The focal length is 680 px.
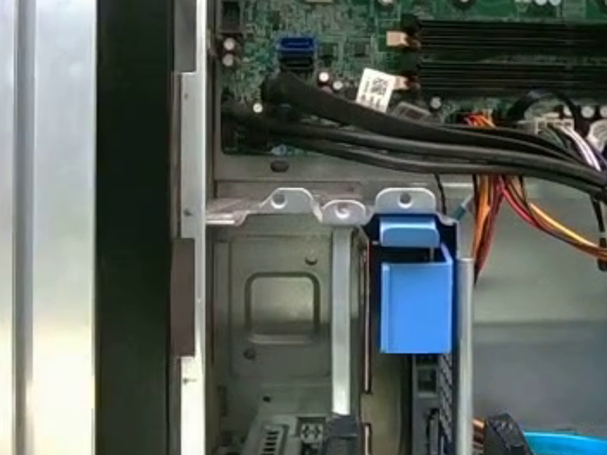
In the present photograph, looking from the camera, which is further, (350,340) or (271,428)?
(271,428)

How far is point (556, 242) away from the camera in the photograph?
0.35 metres

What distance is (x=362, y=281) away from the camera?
0.20 m

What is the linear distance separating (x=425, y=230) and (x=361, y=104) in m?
0.09

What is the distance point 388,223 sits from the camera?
0.634 ft

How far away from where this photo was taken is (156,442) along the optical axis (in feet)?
0.61

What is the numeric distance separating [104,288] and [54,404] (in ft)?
0.68

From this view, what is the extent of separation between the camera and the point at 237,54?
32.8 cm

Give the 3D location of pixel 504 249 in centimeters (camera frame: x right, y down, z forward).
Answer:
(10.6, 1.1, 35.1)

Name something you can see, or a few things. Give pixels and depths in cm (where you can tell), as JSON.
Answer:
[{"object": "disk", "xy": [414, 281], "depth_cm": 19.7}, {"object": "blue flat cable", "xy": [595, 454]}]

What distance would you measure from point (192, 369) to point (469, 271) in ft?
0.28

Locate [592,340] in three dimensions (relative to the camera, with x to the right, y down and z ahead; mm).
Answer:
(154, 61, 353)

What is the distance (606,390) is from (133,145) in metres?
0.29

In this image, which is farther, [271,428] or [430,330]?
[271,428]

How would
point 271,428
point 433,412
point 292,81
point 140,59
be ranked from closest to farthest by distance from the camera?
point 140,59, point 433,412, point 292,81, point 271,428

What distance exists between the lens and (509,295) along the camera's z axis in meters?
0.35

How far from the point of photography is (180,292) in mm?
188

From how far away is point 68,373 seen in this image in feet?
1.19
